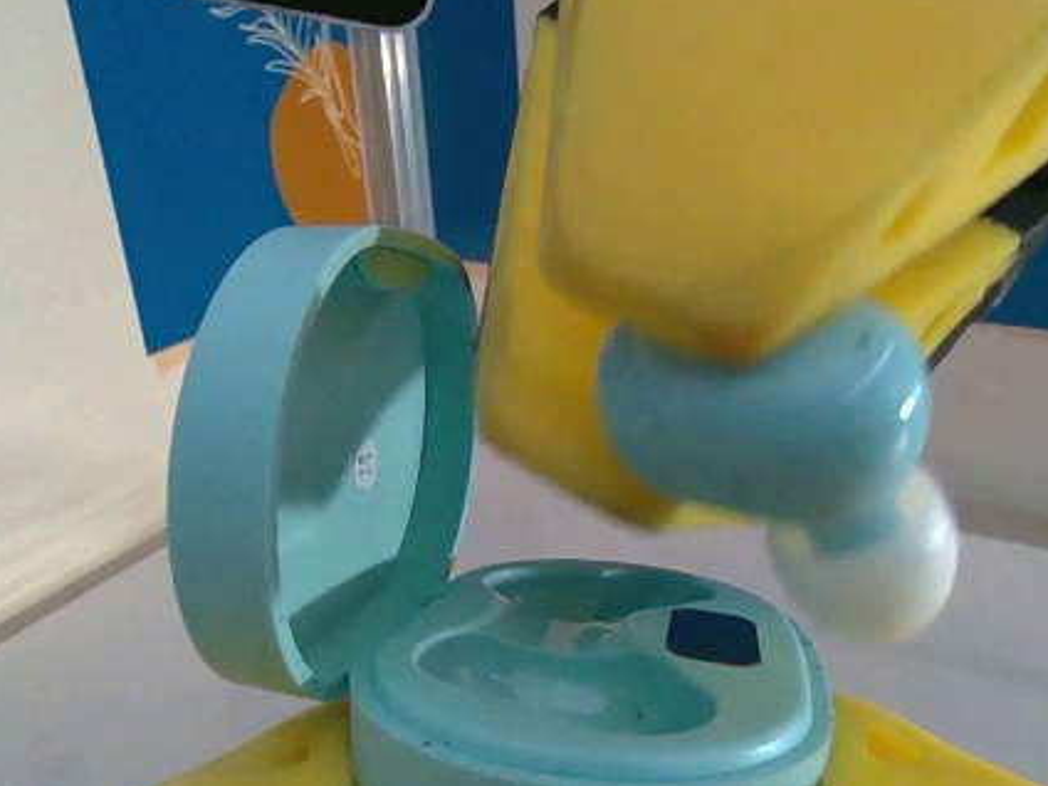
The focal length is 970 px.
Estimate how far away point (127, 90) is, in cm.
63.3
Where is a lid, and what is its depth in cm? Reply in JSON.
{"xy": [322, 431], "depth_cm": 9.4}
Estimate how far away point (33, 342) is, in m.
0.603
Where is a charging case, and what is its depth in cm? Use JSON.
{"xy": [591, 740], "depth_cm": 6.5}
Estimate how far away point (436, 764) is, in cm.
6.5
